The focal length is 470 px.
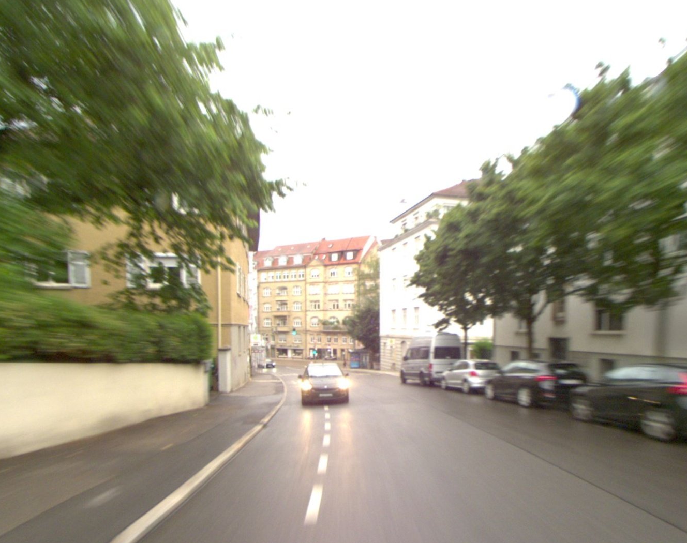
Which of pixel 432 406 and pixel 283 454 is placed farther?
pixel 432 406

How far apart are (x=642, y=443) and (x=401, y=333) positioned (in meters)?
42.3

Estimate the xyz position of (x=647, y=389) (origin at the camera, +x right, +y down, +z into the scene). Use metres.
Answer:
(5.70, 2.18, 8.36)

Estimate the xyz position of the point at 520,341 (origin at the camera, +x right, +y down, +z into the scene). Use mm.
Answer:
(10528, 4149, 27381)

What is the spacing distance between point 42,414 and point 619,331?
2087cm

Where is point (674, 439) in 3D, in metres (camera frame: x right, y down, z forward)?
(5.65, 2.82, 7.44)

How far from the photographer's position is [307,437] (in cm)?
975

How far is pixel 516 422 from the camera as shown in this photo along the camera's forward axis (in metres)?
10.9

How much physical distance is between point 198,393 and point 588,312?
58.2 feet

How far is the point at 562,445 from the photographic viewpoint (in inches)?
315

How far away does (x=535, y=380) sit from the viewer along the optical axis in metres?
13.0

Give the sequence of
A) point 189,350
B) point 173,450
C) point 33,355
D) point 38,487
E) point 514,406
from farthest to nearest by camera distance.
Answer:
point 514,406
point 189,350
point 173,450
point 33,355
point 38,487

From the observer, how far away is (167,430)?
10.1 meters

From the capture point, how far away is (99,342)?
27.9 feet

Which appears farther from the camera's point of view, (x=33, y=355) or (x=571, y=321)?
(x=571, y=321)

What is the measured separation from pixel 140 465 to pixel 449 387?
16108 mm

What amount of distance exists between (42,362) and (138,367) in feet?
10.5

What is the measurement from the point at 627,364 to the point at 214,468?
18.5m

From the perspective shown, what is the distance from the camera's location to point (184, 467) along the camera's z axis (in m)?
6.75

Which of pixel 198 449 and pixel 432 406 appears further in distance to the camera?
pixel 432 406

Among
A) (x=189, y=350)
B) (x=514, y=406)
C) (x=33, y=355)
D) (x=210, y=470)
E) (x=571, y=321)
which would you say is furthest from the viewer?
(x=571, y=321)

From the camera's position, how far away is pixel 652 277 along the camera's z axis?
14283 mm

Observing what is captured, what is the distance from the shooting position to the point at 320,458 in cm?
762
